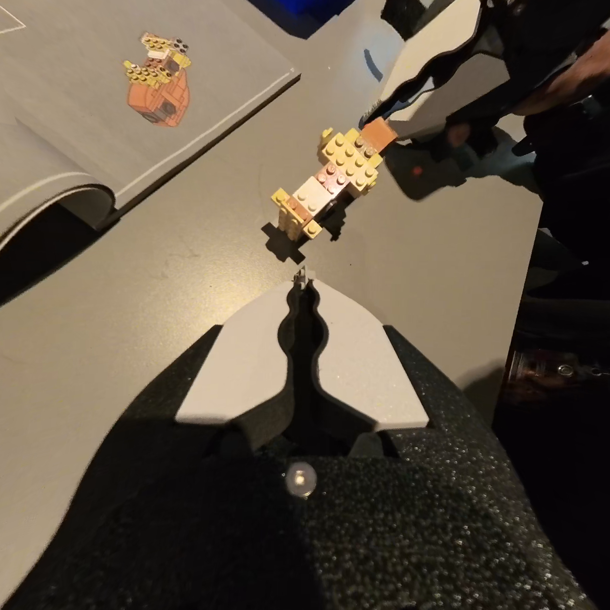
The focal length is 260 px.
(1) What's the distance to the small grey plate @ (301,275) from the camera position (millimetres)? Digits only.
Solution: 149
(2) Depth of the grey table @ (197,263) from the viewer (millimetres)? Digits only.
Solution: 141
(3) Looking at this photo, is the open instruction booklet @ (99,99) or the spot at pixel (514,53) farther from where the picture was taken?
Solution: spot at pixel (514,53)
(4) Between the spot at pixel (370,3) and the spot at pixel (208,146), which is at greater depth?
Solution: spot at pixel (370,3)
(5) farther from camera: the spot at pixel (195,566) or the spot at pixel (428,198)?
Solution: spot at pixel (428,198)
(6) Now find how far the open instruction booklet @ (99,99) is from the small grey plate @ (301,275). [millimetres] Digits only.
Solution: 149
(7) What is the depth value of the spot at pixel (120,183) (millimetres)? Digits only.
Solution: 133
